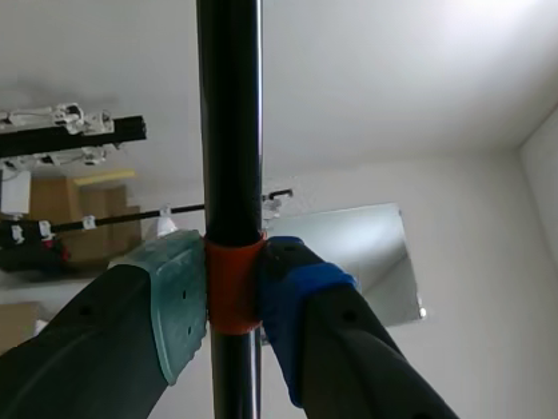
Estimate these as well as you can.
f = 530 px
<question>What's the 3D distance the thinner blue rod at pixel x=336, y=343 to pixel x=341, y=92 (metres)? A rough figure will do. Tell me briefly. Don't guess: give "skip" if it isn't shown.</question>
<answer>skip</answer>
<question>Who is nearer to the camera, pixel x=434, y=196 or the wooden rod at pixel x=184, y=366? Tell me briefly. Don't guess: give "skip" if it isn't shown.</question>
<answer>skip</answer>
<question>Locate any rod with one point. Don't guess: give "skip" if it isn't shown.</question>
<answer>x=228, y=82</answer>
